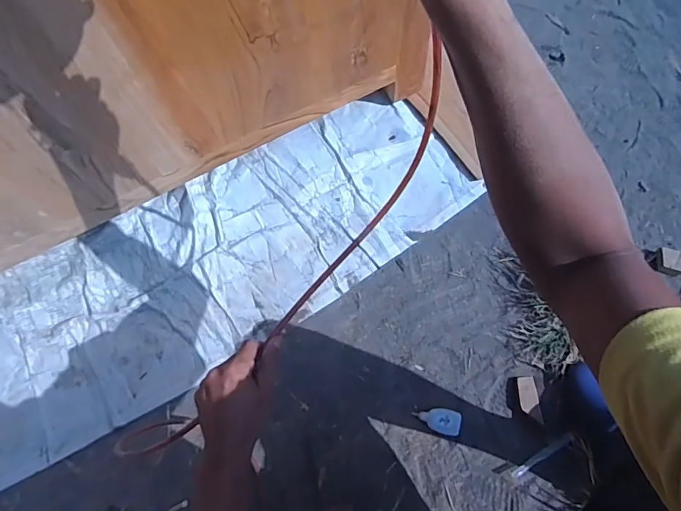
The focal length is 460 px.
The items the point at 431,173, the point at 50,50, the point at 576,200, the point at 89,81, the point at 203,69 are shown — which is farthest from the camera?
the point at 431,173

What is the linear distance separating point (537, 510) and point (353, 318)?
48.1cm

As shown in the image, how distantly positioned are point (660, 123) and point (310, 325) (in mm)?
945

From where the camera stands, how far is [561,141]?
321 millimetres

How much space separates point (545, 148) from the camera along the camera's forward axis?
320 millimetres

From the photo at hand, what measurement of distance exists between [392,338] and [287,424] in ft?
0.84

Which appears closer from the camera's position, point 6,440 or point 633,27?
point 6,440

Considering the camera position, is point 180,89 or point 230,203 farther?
point 230,203

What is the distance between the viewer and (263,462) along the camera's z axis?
33.67 inches

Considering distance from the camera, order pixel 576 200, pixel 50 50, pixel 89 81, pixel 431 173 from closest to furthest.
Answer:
pixel 576 200 < pixel 50 50 < pixel 89 81 < pixel 431 173

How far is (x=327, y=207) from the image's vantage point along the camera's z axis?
1023mm

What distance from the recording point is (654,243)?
928 millimetres

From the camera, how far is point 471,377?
2.872 feet

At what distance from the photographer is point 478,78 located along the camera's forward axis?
0.31m

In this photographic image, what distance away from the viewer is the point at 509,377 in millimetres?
862

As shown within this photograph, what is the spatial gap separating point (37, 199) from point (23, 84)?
23.9 cm

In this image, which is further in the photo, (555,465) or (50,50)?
(555,465)

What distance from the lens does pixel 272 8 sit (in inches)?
28.30

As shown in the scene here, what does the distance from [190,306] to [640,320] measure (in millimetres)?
842

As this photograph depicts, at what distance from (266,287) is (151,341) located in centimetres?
24.5

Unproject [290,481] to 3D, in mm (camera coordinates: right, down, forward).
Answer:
(-85, 399, 824)

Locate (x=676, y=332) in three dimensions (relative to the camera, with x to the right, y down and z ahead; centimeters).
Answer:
(20.7, 4.7, 26.6)

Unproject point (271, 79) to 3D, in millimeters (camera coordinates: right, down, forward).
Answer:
(-122, -317, 842)
